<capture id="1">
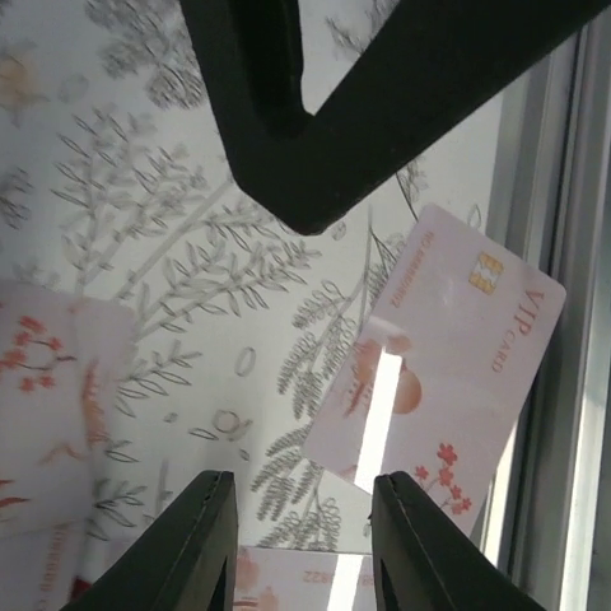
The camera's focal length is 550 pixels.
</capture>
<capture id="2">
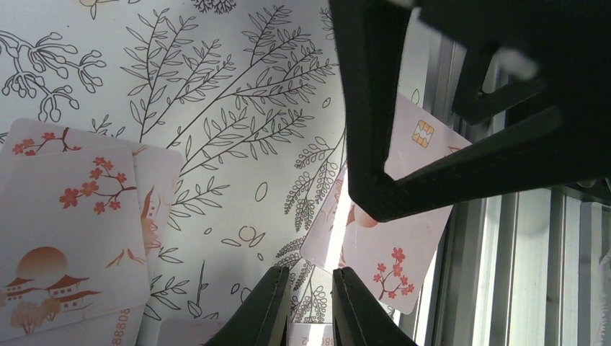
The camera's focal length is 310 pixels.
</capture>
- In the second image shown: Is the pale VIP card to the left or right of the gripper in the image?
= left
